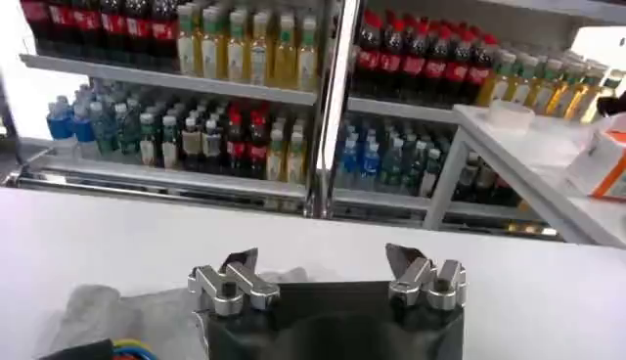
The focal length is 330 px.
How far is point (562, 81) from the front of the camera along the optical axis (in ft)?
3.364

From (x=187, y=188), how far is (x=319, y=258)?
0.918 metres

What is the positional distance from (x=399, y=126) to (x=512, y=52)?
0.422 metres

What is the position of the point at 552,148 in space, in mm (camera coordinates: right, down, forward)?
(498, -81, 679)

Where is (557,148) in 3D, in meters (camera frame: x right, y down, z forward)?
(0.511, -0.081, 0.682)

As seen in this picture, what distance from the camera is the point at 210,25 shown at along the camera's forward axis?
0.942 meters

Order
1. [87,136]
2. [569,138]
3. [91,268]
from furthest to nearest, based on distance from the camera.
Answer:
[87,136] → [569,138] → [91,268]

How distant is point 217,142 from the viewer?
1.091 m

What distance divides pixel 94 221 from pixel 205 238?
0.343 ft

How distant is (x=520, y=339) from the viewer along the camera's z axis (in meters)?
0.252

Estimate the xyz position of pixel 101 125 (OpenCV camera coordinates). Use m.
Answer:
(-0.707, -0.199, 1.052)

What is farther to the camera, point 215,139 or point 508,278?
point 215,139

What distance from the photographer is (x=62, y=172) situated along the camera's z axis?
1.083 m

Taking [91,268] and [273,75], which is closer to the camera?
[91,268]

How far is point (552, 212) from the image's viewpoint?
1.716ft

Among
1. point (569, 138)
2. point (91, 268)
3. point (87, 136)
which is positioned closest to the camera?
point (91, 268)

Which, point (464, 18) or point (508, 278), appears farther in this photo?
point (464, 18)

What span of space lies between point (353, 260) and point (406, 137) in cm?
92.7

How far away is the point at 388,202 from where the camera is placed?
1.134m

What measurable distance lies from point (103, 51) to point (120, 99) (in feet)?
0.593

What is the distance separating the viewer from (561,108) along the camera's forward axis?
1.053m

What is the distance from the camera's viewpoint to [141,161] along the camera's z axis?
1.131 metres

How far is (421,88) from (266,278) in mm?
942
